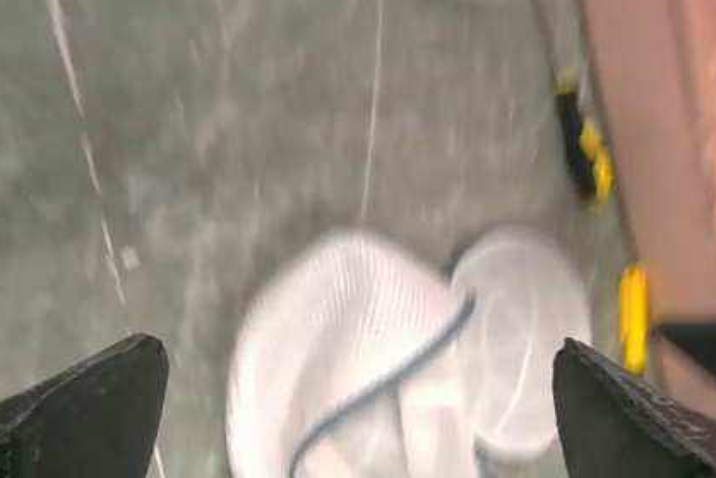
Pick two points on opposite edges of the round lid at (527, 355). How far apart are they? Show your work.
Real size: about 16.3 cm
Edges: (511, 229), (540, 453)
Size in pixels = sqrt((540 - 511)^2 + (453 - 229)^2) = 226 px
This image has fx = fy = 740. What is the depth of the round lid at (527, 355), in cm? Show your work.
Depth = focal length * real size / size in pixels = 740 * 16.3 / 226 = 53.4 cm
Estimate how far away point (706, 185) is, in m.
0.55
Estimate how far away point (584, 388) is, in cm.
12.5
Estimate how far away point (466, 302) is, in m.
0.41
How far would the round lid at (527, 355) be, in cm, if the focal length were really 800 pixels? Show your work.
Depth = focal length * real size / size in pixels = 800 * 16.3 / 226 = 57.7 cm
